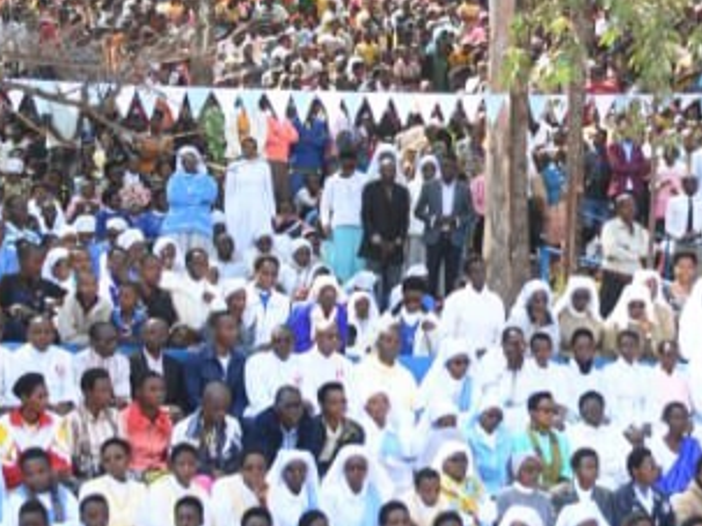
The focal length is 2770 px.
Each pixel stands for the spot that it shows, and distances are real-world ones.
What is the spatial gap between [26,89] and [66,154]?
4772 millimetres

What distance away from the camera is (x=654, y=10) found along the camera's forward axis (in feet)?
68.3

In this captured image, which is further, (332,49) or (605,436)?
(332,49)

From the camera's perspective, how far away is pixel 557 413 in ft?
50.3

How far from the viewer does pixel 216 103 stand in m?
22.1

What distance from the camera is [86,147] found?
22514 mm

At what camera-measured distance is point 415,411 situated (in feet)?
52.3

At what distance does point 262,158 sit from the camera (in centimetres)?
2106

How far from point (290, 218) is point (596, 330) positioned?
4.62m

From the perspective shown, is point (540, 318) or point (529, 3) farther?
point (529, 3)

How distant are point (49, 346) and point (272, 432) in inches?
51.6

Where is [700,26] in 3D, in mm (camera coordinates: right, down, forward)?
(2967, -2011, 23366)

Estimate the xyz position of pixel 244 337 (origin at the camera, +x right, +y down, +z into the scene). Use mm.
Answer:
(-626, 438, 16565)

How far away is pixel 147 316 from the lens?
657 inches

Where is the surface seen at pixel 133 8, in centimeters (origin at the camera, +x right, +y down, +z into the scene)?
(-217, -256, 2804)

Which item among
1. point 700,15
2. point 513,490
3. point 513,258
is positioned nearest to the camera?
point 513,490

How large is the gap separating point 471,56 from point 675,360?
10980 millimetres

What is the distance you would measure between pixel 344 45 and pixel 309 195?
6727 mm

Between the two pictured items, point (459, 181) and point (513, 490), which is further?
point (459, 181)

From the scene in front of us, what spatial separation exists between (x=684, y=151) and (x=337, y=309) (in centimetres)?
577

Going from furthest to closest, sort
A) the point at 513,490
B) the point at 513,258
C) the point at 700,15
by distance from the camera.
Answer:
the point at 700,15, the point at 513,258, the point at 513,490

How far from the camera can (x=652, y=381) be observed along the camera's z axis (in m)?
16.4

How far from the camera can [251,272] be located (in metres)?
18.6
